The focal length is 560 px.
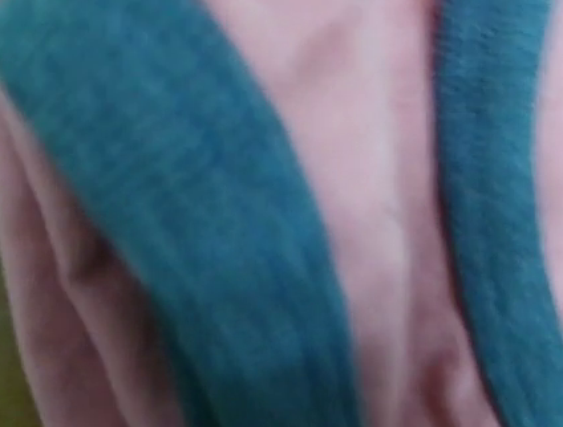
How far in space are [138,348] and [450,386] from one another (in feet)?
0.171

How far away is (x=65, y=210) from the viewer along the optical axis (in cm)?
7.5

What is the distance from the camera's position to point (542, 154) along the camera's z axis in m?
0.093

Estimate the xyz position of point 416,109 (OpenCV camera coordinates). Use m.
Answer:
(0.022, -0.017, 0.090)

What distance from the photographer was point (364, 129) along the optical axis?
0.276ft

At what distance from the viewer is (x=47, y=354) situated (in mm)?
77

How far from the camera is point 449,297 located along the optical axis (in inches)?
3.56

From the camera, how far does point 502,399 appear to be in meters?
0.089

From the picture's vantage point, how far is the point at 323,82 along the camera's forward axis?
3.22 inches

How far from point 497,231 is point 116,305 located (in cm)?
6.2

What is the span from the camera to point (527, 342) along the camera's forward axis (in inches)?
3.53

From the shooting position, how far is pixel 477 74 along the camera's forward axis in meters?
0.090

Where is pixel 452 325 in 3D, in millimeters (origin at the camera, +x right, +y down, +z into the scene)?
(29, 18, 90)

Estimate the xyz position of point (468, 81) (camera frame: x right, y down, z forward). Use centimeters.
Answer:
(3.2, -2.3, 9.0)

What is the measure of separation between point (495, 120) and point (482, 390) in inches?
1.83

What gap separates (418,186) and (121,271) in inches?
1.90

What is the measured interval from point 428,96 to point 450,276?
0.099 feet
